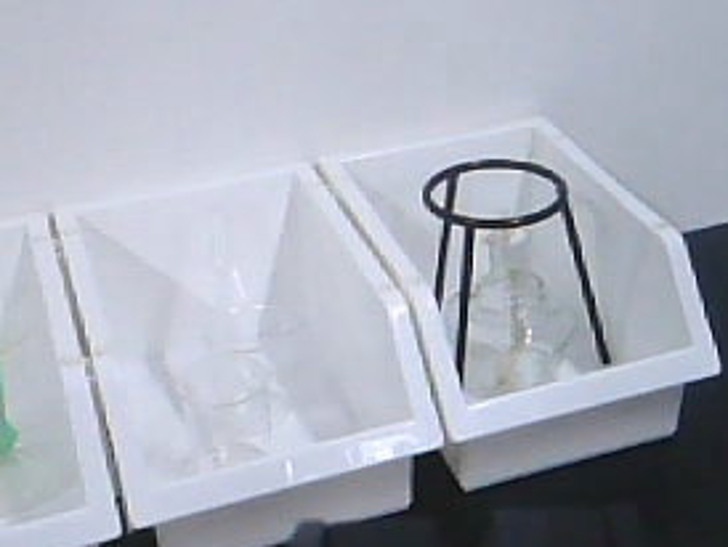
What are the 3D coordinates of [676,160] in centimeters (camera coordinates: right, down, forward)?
(22.1, -8.0, 91.5)

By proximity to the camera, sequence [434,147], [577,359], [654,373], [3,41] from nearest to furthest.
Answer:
[654,373] → [3,41] → [577,359] → [434,147]

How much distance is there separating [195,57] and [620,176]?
312 millimetres

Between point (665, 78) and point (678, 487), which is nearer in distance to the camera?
point (678, 487)

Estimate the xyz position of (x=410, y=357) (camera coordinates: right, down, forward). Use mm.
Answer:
(24, 43, 660)

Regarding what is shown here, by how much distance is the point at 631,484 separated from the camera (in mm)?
700

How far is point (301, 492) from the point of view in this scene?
65.9 centimetres

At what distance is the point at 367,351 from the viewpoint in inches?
27.47

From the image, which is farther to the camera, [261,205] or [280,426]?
[261,205]

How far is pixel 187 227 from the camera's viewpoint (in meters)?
0.807

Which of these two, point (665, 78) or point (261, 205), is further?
point (665, 78)

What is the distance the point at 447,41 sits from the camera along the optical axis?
81.8 centimetres

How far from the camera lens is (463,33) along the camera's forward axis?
0.818m

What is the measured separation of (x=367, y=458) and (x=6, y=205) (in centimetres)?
28.0

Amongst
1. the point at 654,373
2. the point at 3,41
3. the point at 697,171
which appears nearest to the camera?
the point at 654,373

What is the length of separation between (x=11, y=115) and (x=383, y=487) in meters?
0.296

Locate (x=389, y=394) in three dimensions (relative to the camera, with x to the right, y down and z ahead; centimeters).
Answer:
(1.3, 6.3, 67.5)

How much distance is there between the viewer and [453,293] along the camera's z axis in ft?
2.397

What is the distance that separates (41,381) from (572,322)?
1.003ft

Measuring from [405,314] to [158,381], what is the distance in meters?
0.204

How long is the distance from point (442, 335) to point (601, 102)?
0.280 metres

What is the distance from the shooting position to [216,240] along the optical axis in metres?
0.817

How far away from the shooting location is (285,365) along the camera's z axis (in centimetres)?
80.6
